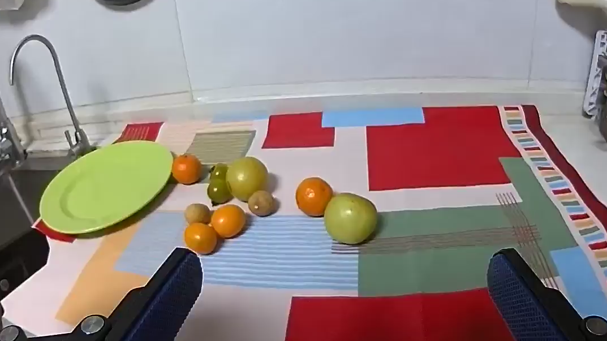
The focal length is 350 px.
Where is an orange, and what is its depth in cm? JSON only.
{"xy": [312, 195], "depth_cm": 35.1}
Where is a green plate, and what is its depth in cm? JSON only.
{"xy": [111, 182], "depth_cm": 42.4}
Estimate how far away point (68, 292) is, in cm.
25.6
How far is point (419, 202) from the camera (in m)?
0.377
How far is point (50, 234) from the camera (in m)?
0.326
